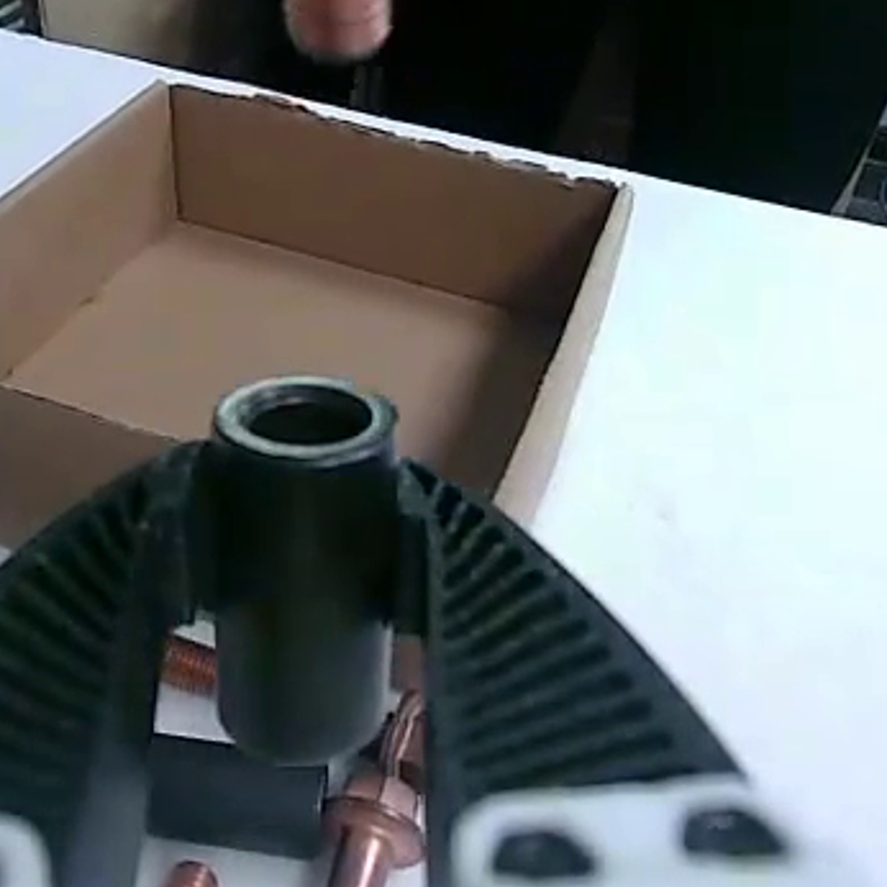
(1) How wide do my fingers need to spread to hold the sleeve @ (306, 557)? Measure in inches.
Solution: 0.8 inches.
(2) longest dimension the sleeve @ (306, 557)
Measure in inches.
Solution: 1.7 inches.
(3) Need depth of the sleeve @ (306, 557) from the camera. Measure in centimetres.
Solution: 11.8 centimetres.
